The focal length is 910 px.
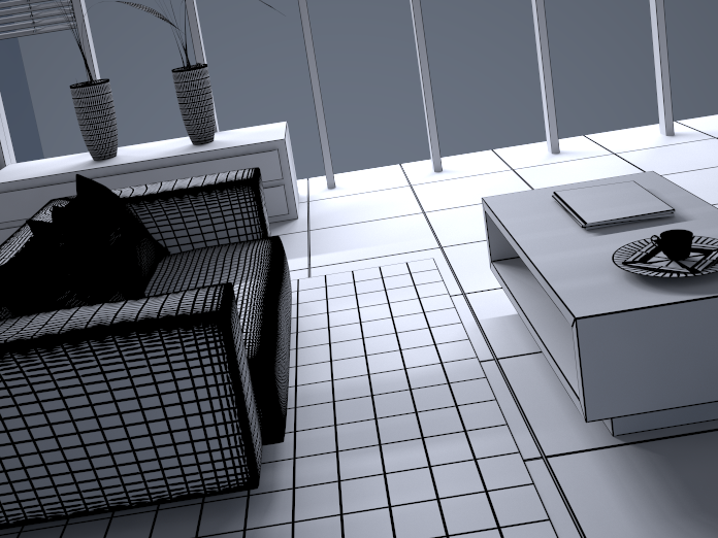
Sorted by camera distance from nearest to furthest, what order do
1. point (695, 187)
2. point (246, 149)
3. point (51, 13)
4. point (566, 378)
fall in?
point (566, 378), point (695, 187), point (246, 149), point (51, 13)

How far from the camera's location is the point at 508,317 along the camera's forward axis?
330 cm

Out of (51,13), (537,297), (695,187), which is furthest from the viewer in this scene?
(51,13)

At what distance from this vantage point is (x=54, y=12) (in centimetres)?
519

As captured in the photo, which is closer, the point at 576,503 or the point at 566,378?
the point at 576,503

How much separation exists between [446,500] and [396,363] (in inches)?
31.7

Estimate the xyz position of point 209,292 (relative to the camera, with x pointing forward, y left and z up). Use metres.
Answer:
(2.34, 0.38, -0.06)

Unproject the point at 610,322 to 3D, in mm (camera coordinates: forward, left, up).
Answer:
(2267, -613, -126)

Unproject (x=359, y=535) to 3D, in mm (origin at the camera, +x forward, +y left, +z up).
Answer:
(2236, 0, -619)

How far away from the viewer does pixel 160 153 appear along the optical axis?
4.95m

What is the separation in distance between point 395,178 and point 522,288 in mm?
2451

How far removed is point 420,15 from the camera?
5.20 meters

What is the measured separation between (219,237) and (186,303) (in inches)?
52.8

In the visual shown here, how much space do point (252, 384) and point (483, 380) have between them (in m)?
0.77

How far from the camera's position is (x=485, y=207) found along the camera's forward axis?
334 cm

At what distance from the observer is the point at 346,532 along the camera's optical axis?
2255 mm

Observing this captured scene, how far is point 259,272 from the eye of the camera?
3194mm

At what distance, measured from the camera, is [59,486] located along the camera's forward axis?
2.32 meters

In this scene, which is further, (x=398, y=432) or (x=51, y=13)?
(x=51, y=13)

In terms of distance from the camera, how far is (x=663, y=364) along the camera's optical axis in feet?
7.59

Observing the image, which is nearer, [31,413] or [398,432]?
[31,413]

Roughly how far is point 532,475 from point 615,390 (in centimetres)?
30

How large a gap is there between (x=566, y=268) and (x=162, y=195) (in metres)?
1.68
